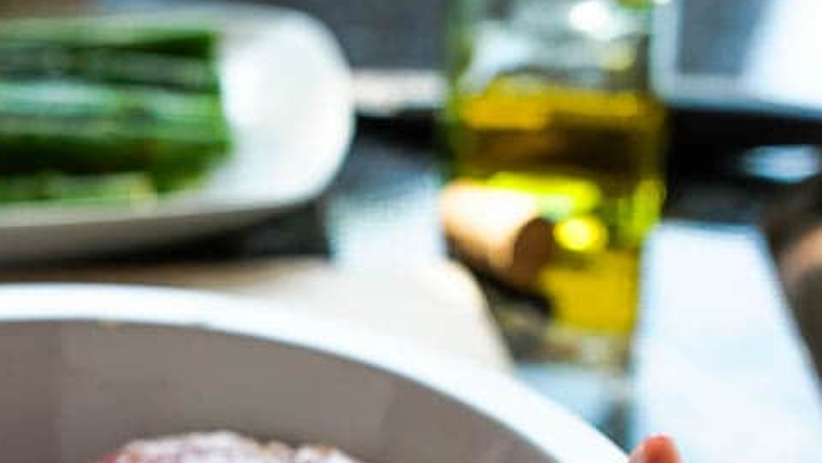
Query: Tell me how wide the olive oil in bottle at column 576, row 196 is. Use centimeters.
Result: 5.9 cm
Query: Jaw opening for the cork stopper, in centimeters?
Result: 2.6 cm
Query: The cork stopper at column 497, row 232 is how far from the olive oil in bottle at column 576, row 196, in centimeters?
Result: 3.6 cm
